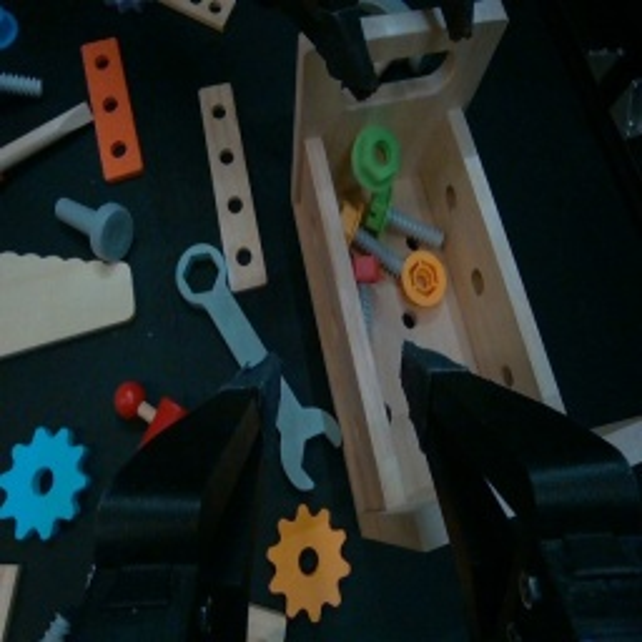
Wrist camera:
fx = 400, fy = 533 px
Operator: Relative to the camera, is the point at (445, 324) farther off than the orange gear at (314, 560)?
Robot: yes
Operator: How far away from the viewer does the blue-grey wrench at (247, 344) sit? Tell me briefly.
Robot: Depth: 11.3 inches.
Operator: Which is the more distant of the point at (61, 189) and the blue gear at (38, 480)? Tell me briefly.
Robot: That's the point at (61, 189).
